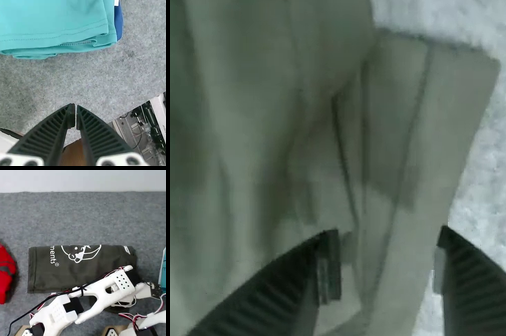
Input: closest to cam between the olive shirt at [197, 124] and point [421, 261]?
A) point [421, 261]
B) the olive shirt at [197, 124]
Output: B
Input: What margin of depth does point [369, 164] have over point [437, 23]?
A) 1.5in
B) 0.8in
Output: B
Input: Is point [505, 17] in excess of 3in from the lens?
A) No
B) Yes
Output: B
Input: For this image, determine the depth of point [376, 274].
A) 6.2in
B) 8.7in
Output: A
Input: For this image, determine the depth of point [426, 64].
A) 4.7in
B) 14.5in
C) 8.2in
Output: A
